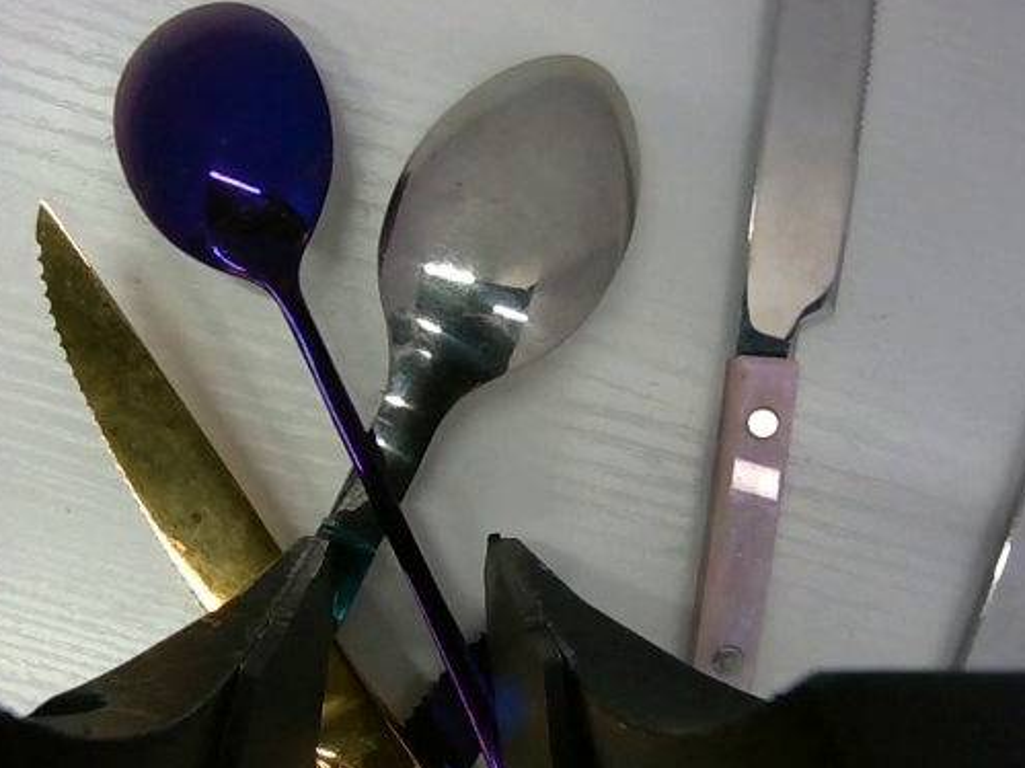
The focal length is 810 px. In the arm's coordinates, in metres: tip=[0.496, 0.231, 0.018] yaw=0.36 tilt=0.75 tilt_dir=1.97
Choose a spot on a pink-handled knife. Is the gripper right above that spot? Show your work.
Pink-handled knife: at (756, 465)
Spot straight below the gripper: (407, 545)
Error right in the image ≈ 0.066 m
Error up in the image ≈ 0.016 m
Image right, in the arm's axes = (cos(yaw), sin(yaw)) = (cos(0.36), sin(0.36)) = (0.936, 0.352)
Image up, in the arm's axes = (-sin(yaw), cos(yaw)) = (-0.352, 0.936)
Move = error right × image right + error up × image up = 0.066 × (0.936, 0.352) + 0.016 × (-0.352, 0.936) = (0.056, 0.038) m
Goal = tip + move = (0.496, 0.231) + (0.056, 0.038) = (0.552, 0.269) m
Distance to move = √(0.056² + 0.038²) = 0.068 m
Lined up (within 0.02 m)? 0.068 ≥ 0.02, so no
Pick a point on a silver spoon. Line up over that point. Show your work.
Silver spoon: at (518, 198)
Spot straight below the gripper: (407, 545)
Error right in the image ≈ 0.021 m
Error up in the image ≈ 0.064 m
Image right, in the arm's axes = (cos(yaw), sin(yaw)) = (cos(0.36), sin(0.36)) = (0.936, 0.352)
Image up, in the arm's axes = (-sin(yaw), cos(yaw)) = (-0.352, 0.936)
Move = error right × image right + error up × image up = 0.021 × (0.936, 0.352) + 0.064 × (-0.352, 0.936) = (-0.003, 0.067) m
Goal = tip + move = (0.496, 0.231) + (-0.003, 0.067) = (0.493, 0.298) m
Distance to move = √((-0.003)² + 0.067²) = 0.067 m
Lined up already (within 0.02 m)? 0.067 ≥ 0.02, so no
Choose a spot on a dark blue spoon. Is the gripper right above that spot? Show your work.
Dark blue spoon: at (222, 128)
Spot straight below the gripper: (407, 545)
Error right in the image ≈ -0.030 m
Error up in the image ≈ 0.076 m
Image right, in the arm's axes = (cos(yaw), sin(yaw)) = (cos(0.36), sin(0.36)) = (0.936, 0.352)
Image up, in the arm's axes = (-sin(yaw), cos(yaw)) = (-0.352, 0.936)
Move = error right × image right + error up × image up = -0.030 × (0.936, 0.352) + 0.076 × (-0.352, 0.936) = (-0.055, 0.061) m
Goal = tip + move = (0.496, 0.231) + (-0.055, 0.061) = (0.441, 0.292) m
Distance to move = √((-0.055)² + 0.061²) = 0.082 m
Lined up (within 0.02 m)? 0.082 ≥ 0.02, so no
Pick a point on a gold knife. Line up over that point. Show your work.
Gold knife: at (146, 421)
Spot straight below the gripper: (407, 545)
Error right in the image ≈ -0.048 m
Error up in the image ≈ 0.025 m
Image right, in the arm's axes = (cos(yaw), sin(yaw)) = (cos(0.36), sin(0.36)) = (0.936, 0.352)
Image up, in the arm's axes = (-sin(yaw), cos(yaw)) = (-0.352, 0.936)
Move = error right × image right + error up × image up = -0.048 × (0.936, 0.352) + 0.025 × (-0.352, 0.936) = (-0.054, 0.007) m
Goal = tip + move = (0.496, 0.231) + (-0.054, 0.007) = (0.442, 0.238) m
Distance to move = √((-0.054)² + 0.007²) = 0.054 m
Lined up already (within 0.02 m)? 0.054 ≥ 0.02, so no
